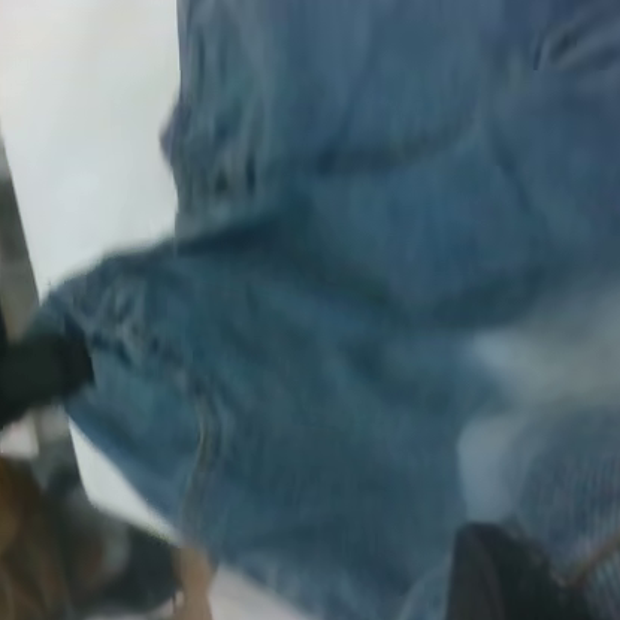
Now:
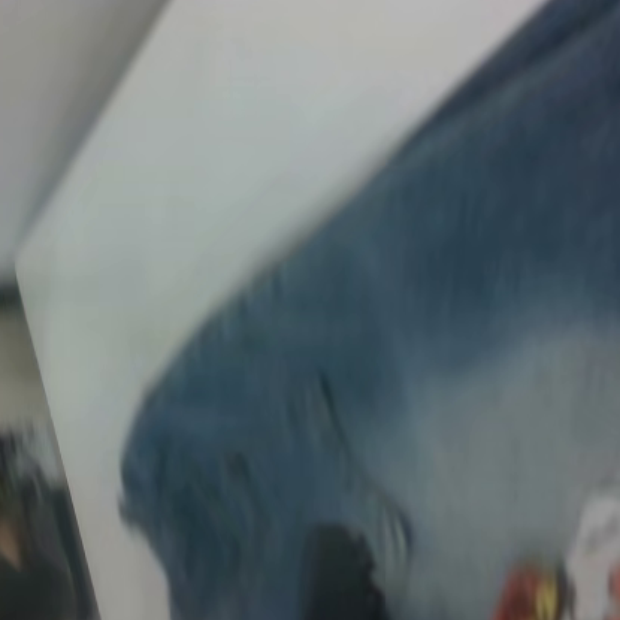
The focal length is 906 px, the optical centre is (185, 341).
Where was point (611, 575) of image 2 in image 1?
out of view
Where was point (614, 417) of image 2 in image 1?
out of view
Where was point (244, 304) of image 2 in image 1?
out of view
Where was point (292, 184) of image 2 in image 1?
out of view
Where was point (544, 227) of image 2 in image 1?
out of view
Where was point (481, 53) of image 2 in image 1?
out of view
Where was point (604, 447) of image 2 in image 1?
out of view
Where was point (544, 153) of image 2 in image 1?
out of view
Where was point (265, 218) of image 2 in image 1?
out of view
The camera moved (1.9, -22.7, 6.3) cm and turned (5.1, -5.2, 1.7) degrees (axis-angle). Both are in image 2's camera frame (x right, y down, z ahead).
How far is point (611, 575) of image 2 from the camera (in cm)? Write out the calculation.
In image 1: out of view, so can't triangulate
Depth by eye ≈ 22.1 cm
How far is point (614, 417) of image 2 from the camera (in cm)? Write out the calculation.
In image 1: out of view, so can't triangulate
Depth by eye ≈ 20.7 cm
